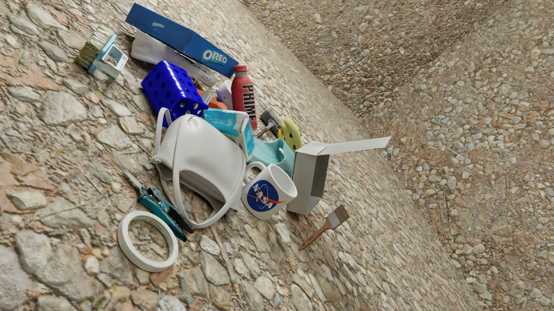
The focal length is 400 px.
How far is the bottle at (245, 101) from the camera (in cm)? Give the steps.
Edges: (246, 66), (252, 129)
Actual size ≈ 17.1 cm
Size in the image = sqrt((252 - 246)^2 + (129 - 66)^2) = 63 px
Depth = focal length * actual size / size in the image = 400 * 17.1 / 63 = 108.6 cm
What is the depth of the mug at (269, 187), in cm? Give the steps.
Edges: (247, 165), (282, 208)
Actual size ≈ 12.3 cm
Size in the image = sqrt((282 - 247)^2 + (208 - 165)^2) = 55 px
Depth = focal length * actual size / size in the image = 400 * 12.3 / 55 = 89.5 cm
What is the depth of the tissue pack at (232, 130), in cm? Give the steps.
Edges: (203, 111), (252, 157)
Actual size ≈ 14.4 cm
Size in the image = sqrt((252 - 203)^2 + (157 - 111)^2) = 67 px
Depth = focal length * actual size / size in the image = 400 * 14.4 / 67 = 86.0 cm
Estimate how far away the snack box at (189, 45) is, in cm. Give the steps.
Edges: (129, 10), (233, 68)
Actual size ≈ 30.4 cm
Size in the image = sqrt((233 - 129)^2 + (68 - 10)^2) = 119 px
Depth = focal length * actual size / size in the image = 400 * 30.4 / 119 = 102.2 cm
